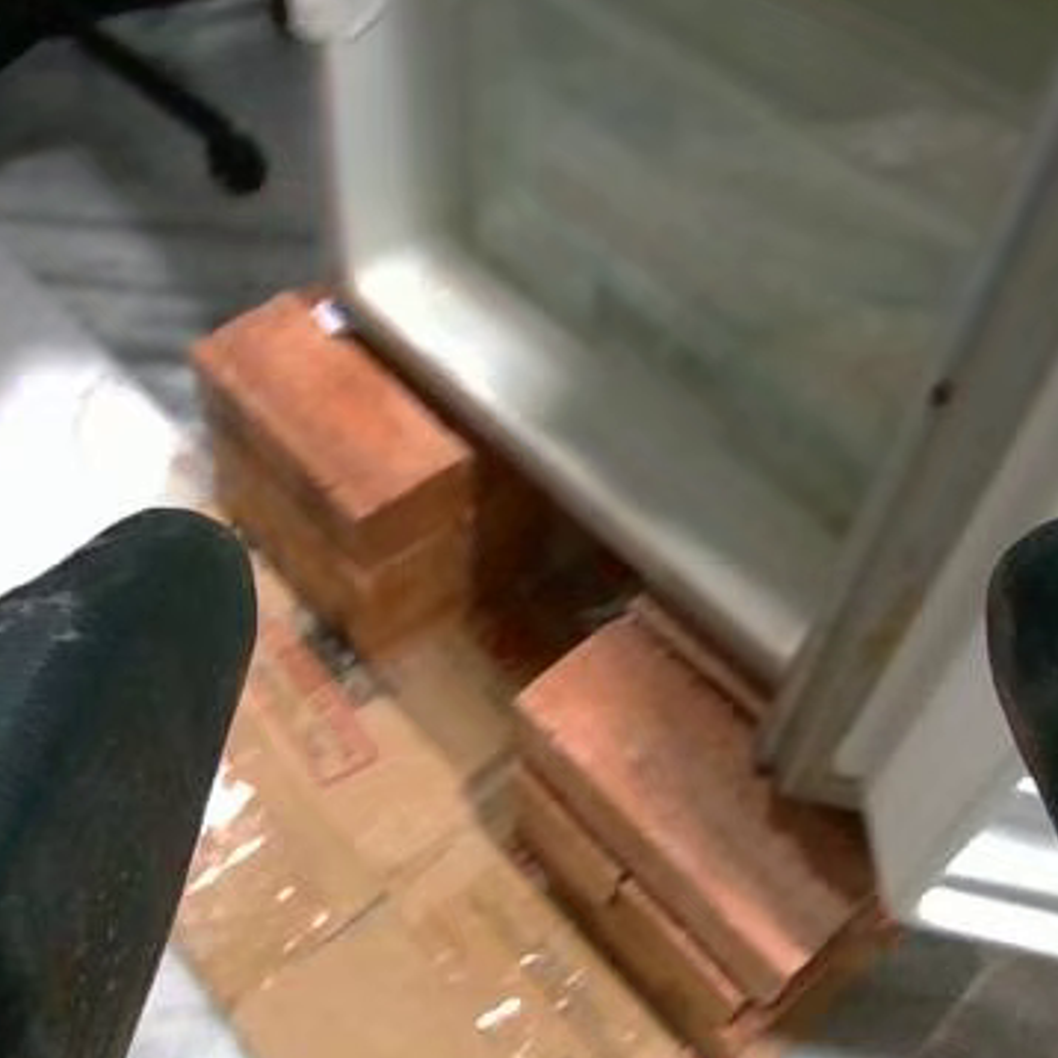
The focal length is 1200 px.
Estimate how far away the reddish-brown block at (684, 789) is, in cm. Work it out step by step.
Actual size: about 20.4 cm
Edges: (560, 665), (832, 937)
Size in the image = sqrt((832 - 560)^2 + (937 - 665)^2) = 385 px
Distance = focal length * actual size / size in the image = 1200 * 20.4 / 385 = 63.6 cm
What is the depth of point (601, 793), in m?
0.656
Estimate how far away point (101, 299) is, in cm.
112.7
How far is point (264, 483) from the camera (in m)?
0.853
